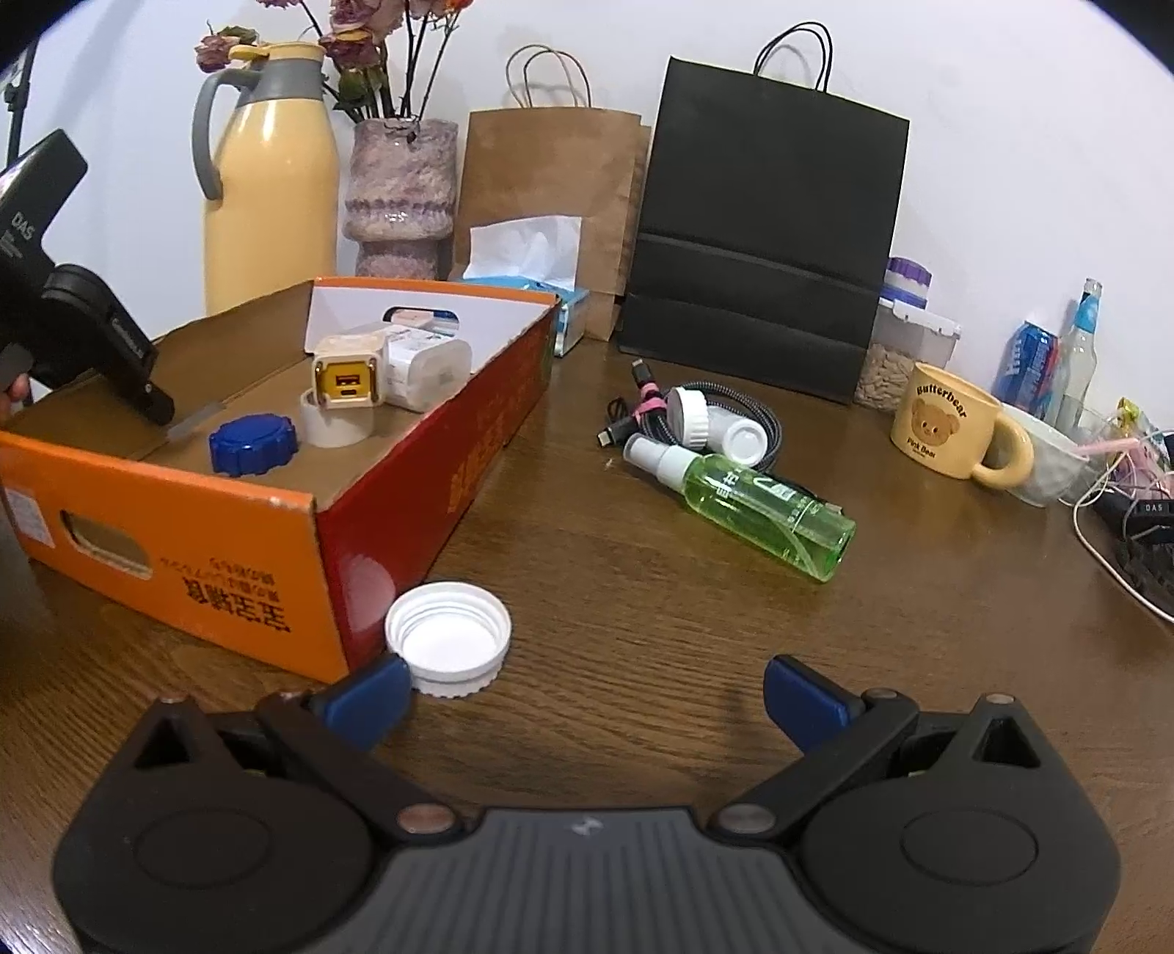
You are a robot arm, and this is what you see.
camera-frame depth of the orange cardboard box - 12.9 cm
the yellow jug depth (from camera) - 34.0 cm
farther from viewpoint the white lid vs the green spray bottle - The green spray bottle
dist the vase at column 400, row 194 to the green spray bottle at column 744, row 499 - 50.9 cm
